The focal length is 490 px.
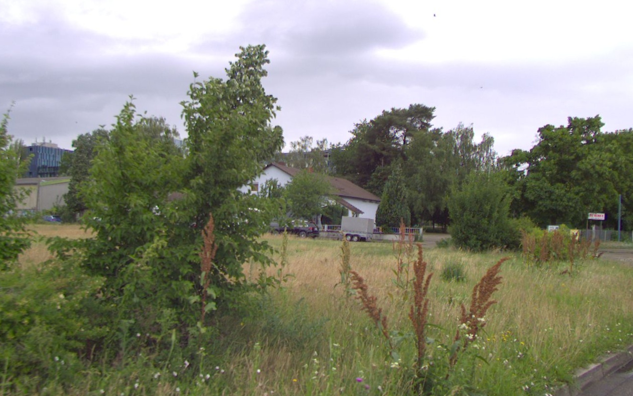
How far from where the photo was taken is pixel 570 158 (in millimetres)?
39341

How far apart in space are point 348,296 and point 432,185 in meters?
64.1

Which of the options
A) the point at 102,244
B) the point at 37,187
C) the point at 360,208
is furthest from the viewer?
the point at 360,208

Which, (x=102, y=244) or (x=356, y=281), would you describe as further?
(x=356, y=281)

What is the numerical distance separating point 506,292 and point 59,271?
23.2 feet

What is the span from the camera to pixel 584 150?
3894 centimetres

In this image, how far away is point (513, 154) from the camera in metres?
42.3

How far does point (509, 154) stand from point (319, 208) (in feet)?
55.9

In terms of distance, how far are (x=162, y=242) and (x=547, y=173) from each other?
139ft

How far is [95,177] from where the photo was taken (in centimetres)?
494

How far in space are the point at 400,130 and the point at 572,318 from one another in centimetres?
7557

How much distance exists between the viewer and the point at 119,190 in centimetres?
451

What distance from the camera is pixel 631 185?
1758 inches

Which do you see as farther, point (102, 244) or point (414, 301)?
point (414, 301)

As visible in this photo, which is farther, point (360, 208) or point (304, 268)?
point (360, 208)

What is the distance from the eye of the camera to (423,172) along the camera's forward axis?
228 feet

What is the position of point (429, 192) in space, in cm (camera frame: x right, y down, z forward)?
(1581, -66, 7189)

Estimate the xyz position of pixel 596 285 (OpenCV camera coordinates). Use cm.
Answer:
(579, 178, 1079)

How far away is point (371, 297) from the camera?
715 centimetres

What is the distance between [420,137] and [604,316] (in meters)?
68.3

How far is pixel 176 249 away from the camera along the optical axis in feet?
14.2

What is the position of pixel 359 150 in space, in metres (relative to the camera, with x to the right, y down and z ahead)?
(6.66, -7.24, 79.93)

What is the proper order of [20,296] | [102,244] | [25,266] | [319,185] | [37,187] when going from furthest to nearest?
[319,185] > [37,187] > [102,244] > [25,266] > [20,296]
